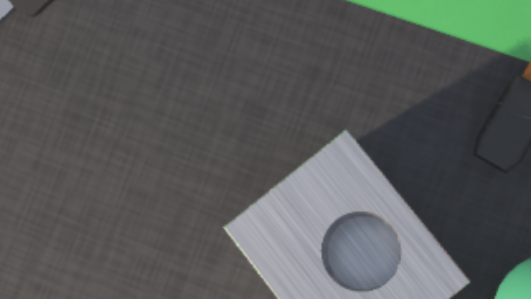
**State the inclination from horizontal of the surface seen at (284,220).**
0°.

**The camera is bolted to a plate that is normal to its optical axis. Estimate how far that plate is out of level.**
11°.

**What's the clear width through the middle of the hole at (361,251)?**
1 inch.

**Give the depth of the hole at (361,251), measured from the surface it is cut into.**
1 inch.

